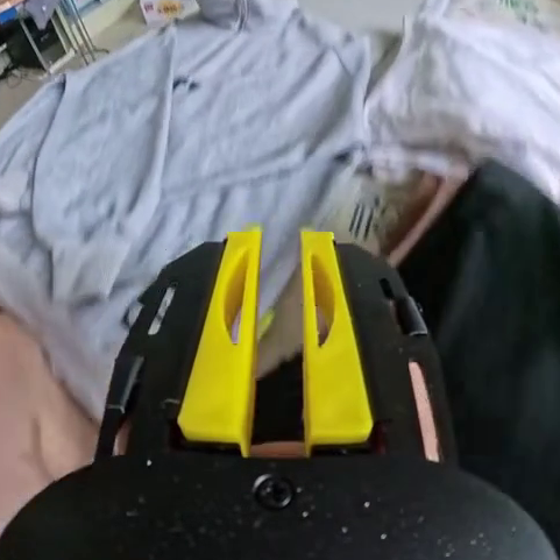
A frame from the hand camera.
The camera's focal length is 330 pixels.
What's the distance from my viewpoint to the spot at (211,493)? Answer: 1.9 inches.
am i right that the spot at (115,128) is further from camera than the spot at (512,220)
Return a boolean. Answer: True
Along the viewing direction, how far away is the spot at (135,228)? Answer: 14.2 inches.
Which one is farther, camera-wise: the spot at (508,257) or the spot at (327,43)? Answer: The spot at (327,43).
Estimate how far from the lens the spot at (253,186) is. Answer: 15.9 inches.
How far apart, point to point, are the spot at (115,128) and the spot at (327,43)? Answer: 16.8 inches.
